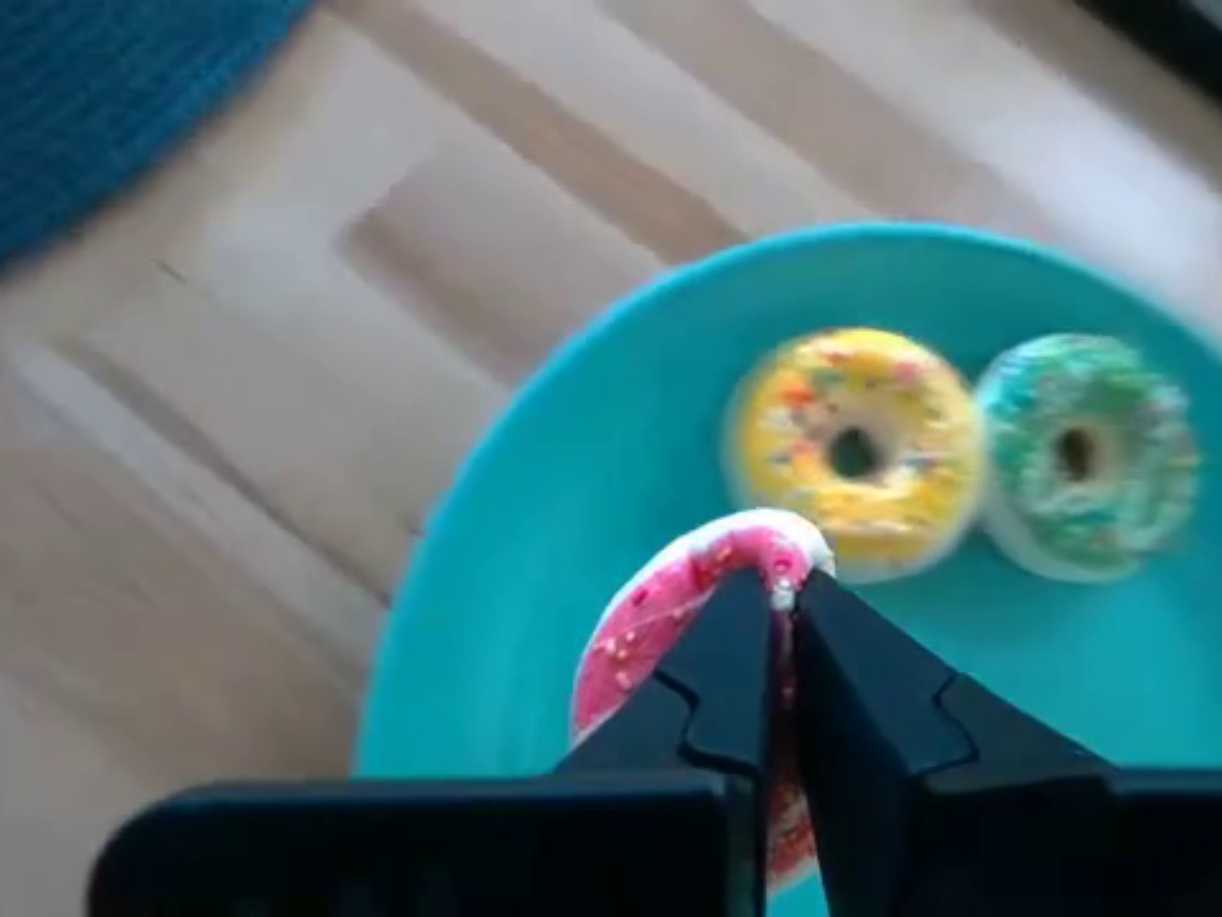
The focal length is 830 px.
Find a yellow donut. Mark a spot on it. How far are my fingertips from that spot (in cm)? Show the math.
Where the fingertips would meet: pixel (788, 602), depth ≈ 10.9 cm
Yellow donut: pixel (856, 424), depth ≈ 15.0 cm
Ahead = object depth − fingertip depth = 15.0 − 10.9 = 4.1 cm
Right of the fingertips ≈ 1.6 cm
Down from the fingertips ≈ -2.5 cm
Total distance = √(ahead² + right² + down²) = √(4.1² + 1.6² + (-2.5)²) = 5.1 cm
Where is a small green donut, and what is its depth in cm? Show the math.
Location: (1093, 454)
Opposite edges: (1086, 336), (1095, 580)
Apparent size = √((1095 − 1086)² + (580 − 336)²) = 244 px
True size ≈ 4.7 cm
Depth = focal length × true size ÷ apparent size = 830 × 4.7 ÷ 244 = 16.0 cm
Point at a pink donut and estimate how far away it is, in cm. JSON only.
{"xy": [765, 538], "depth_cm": 10.7}
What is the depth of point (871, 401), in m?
0.149
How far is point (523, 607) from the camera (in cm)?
13.7
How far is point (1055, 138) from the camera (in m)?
0.208
